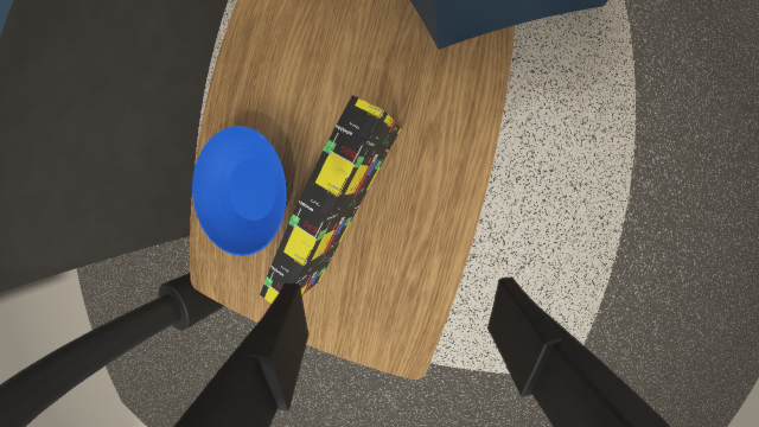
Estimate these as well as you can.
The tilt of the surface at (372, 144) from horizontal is 90°.
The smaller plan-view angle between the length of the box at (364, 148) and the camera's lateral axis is 61°.
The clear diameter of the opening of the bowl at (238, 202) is 14.2 centimetres.
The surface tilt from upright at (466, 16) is 0°.
